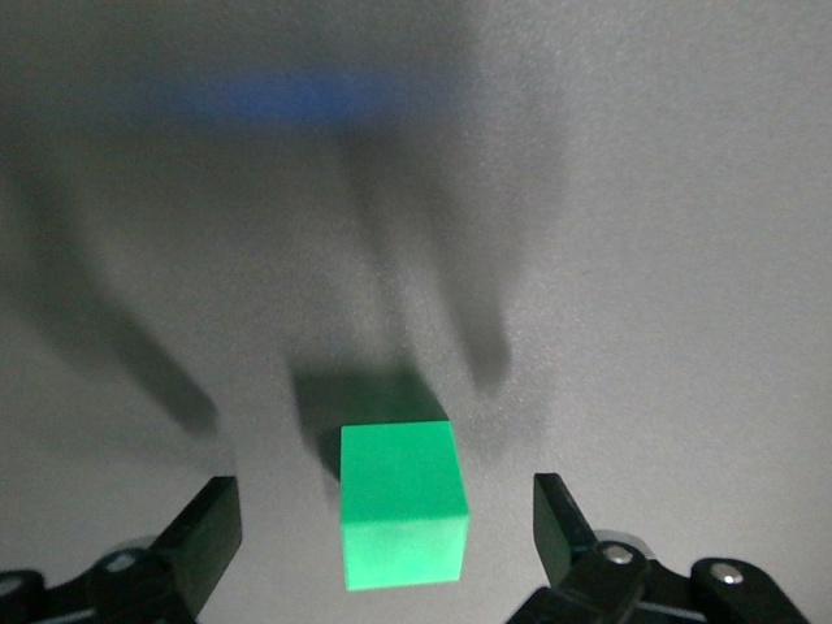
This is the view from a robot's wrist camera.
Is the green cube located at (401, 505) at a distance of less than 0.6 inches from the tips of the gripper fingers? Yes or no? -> No
